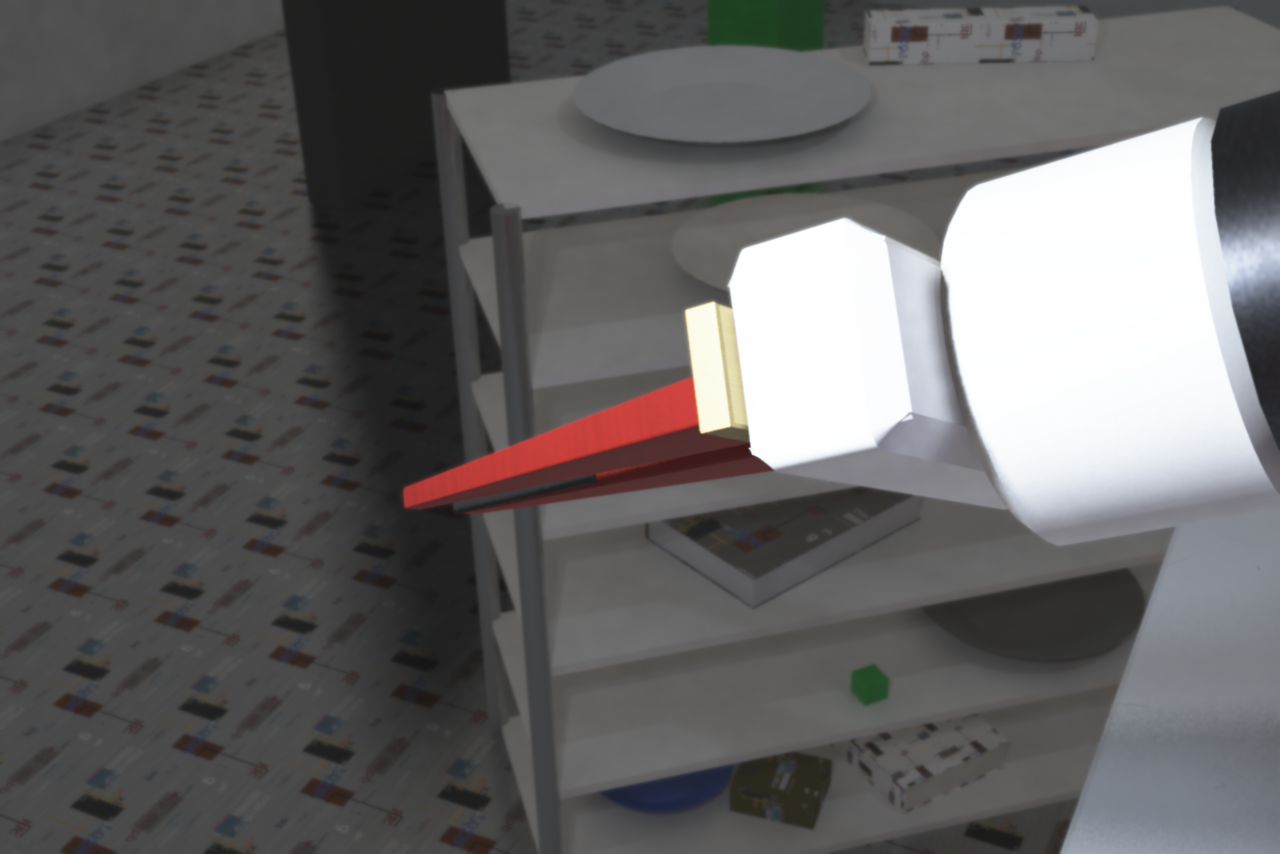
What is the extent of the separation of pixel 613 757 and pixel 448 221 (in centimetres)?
48.7

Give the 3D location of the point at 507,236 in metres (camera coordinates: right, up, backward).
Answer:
(-0.091, 0.131, -1.109)

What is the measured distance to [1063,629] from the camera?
155.1 cm

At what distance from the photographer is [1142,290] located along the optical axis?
0.732 feet

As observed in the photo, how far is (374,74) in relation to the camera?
113.44 inches

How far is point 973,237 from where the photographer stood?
242 millimetres

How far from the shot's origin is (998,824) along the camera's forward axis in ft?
5.031

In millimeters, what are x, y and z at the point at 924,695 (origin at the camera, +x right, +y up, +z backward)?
(260, -245, -1479)

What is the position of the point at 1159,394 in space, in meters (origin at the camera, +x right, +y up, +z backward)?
(0.072, 0.004, -0.224)

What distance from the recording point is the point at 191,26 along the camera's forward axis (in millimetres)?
3620

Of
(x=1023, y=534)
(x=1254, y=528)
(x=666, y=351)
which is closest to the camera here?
(x=1254, y=528)

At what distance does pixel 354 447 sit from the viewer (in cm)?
216.9

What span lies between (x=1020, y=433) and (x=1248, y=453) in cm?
3.1

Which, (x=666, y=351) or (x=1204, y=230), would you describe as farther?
(x=666, y=351)

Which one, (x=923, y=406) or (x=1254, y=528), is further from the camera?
(x=1254, y=528)

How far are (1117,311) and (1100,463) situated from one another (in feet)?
0.075

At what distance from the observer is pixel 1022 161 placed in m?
3.011

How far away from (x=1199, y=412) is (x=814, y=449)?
0.174 ft

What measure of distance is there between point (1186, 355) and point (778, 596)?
1.181 metres

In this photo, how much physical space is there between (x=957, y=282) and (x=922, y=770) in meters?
1.364

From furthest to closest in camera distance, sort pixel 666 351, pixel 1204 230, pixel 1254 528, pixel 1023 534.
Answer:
pixel 1023 534
pixel 666 351
pixel 1254 528
pixel 1204 230

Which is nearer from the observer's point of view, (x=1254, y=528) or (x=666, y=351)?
(x=1254, y=528)

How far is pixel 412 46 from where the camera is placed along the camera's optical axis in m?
2.972
